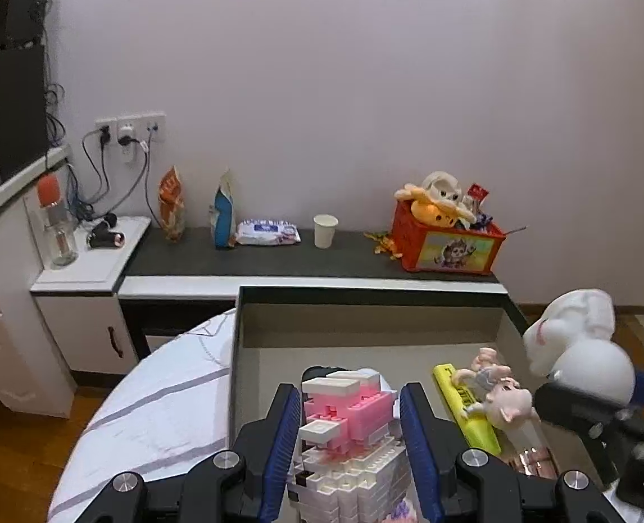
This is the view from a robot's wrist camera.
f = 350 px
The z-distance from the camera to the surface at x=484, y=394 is 9.8in.
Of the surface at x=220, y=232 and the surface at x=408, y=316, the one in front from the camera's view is the surface at x=408, y=316.
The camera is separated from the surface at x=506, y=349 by 12.9in.
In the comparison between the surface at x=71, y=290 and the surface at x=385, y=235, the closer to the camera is the surface at x=71, y=290.
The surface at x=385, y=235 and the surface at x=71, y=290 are 40.6in apart.
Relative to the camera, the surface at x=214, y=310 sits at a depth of 34.5in.
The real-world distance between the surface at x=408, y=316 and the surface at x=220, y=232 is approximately 30.7in.
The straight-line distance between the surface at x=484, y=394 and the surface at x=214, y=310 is 29.6in.
